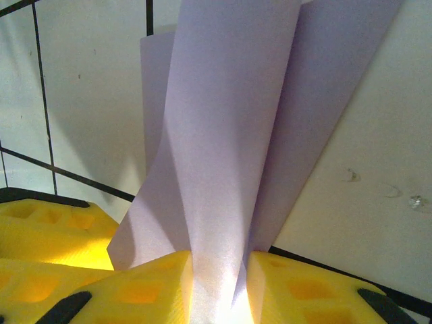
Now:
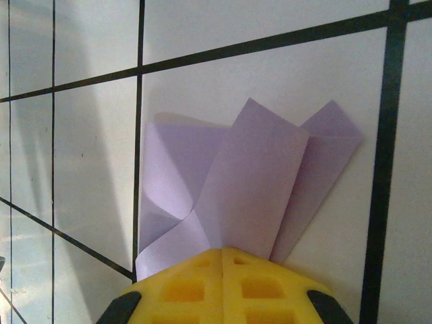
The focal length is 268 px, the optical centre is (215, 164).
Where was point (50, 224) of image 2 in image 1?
[48, 163]
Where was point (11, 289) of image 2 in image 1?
hidden
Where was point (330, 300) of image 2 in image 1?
on the gripper
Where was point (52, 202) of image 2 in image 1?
[48, 138]
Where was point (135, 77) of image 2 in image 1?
out of view
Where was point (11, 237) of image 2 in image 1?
[6, 184]
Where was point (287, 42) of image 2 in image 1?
out of view
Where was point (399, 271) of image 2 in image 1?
out of view
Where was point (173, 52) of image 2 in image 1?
out of view
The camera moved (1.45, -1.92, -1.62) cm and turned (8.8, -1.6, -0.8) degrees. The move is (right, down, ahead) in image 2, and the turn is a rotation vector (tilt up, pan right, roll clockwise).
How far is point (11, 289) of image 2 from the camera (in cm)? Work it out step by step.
Match in image 1: hidden, so can't triangulate
Depth by eye ≈ 26.0 cm
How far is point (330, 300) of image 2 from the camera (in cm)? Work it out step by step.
Match in image 1: it moves with the camera, so can't triangulate
Depth by eye ≈ 5.9 cm
